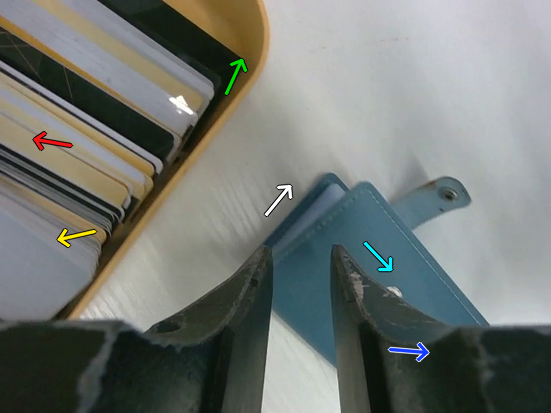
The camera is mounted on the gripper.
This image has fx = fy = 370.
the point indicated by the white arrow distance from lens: 0.201 meters
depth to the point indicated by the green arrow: 0.183 meters
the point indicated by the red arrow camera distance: 0.139 meters
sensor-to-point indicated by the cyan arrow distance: 0.172 meters
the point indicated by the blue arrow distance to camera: 0.039 meters
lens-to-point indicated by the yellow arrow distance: 0.129 meters
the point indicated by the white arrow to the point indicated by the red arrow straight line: 0.113 meters
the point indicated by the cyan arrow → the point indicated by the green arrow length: 0.124 meters
